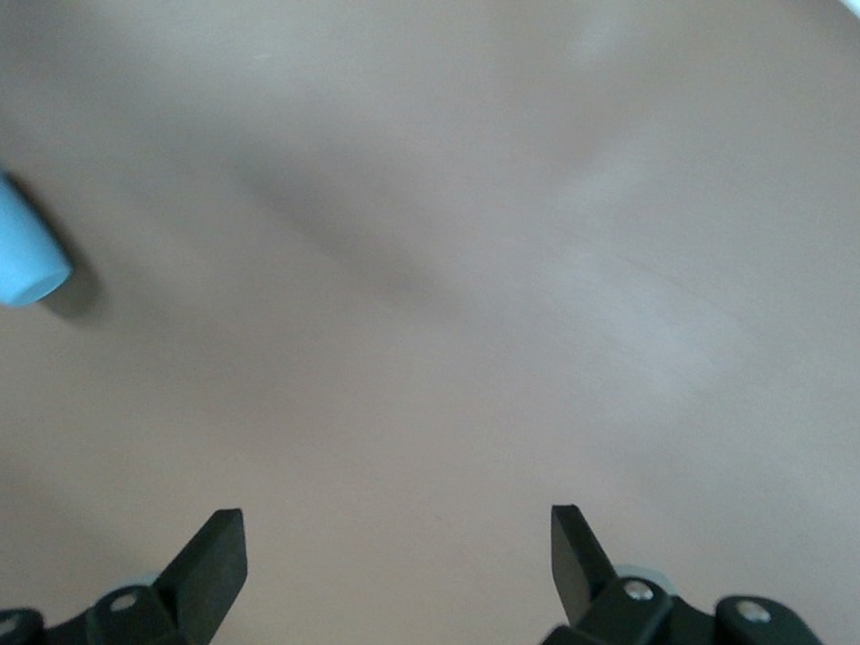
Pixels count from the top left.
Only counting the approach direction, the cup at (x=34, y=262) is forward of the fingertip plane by 0.263 m.
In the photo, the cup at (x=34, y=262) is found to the left of the gripper.
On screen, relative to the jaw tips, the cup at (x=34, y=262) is higher.
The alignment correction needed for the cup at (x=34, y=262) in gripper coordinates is 0.307 m to the left and 0.080 m up.
